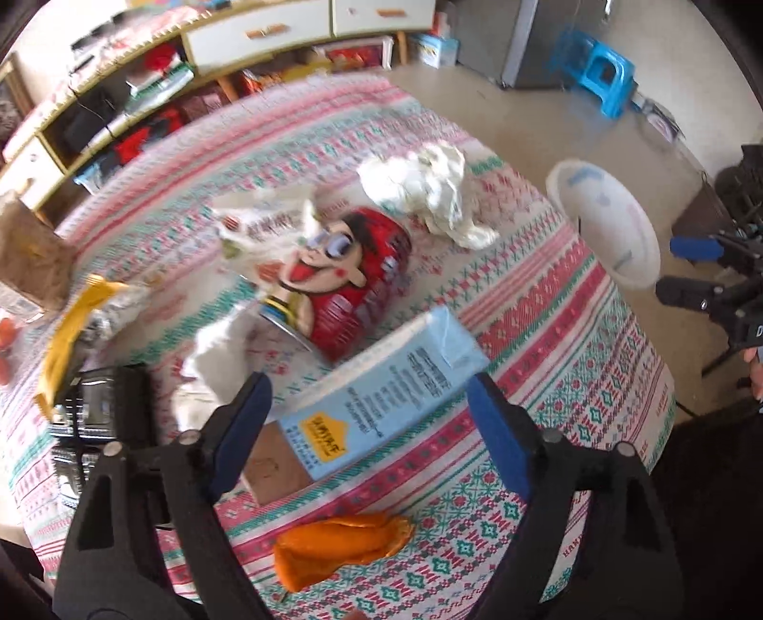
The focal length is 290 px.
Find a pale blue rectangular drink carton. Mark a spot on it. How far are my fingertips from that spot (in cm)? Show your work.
Where the fingertips would meet: pixel (368, 377), depth ≈ 13.1 cm
Pale blue rectangular drink carton: pixel (382, 396), depth ≈ 11.1 cm
Forward = object depth - fingertip depth = 11.1 - 13.1 = -2.0 cm
Right of the fingertips ≈ 0.5 cm
Down from the fingertips ≈ 0.3 cm
Distance = √(forward² + right² + down²) = √((-2.0)² + 0.5² + 0.3²) = 2.1 cm
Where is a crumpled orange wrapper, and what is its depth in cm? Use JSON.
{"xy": [341, 539], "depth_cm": 10.9}
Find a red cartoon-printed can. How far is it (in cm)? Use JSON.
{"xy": [353, 282], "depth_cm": 14.0}
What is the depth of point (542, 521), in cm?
3.9
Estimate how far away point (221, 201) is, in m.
0.180
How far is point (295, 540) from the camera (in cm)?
10.9
